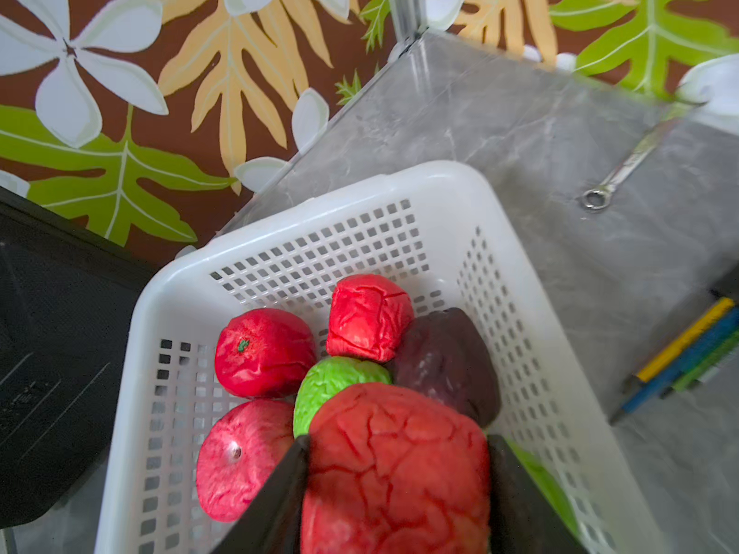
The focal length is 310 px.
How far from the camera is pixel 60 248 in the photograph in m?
0.22

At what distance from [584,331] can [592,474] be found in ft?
0.45

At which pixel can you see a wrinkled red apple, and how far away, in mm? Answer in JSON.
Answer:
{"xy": [396, 470], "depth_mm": 73}

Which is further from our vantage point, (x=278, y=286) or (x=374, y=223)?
(x=278, y=286)

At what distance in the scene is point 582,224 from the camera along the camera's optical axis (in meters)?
0.27

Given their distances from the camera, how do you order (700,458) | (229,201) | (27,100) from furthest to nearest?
(229,201), (27,100), (700,458)

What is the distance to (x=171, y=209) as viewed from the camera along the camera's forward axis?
1.310 ft

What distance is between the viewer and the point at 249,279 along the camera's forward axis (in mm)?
259

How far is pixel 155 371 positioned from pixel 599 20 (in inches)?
19.92

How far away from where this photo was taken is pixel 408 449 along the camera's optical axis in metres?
0.07

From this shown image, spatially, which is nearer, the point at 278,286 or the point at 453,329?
the point at 453,329

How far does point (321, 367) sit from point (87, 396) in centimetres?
21.4

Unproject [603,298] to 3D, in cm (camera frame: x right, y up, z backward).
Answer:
(19.4, -1.7, -24.1)

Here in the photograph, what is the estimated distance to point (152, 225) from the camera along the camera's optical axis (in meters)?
0.40

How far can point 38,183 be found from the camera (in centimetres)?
30.8

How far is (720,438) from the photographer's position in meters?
0.19

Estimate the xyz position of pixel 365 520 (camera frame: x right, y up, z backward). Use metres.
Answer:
(-0.001, -0.051, -0.071)

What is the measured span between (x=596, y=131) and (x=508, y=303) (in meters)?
0.25

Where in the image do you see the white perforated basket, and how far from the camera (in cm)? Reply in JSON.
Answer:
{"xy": [291, 216], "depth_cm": 23.0}
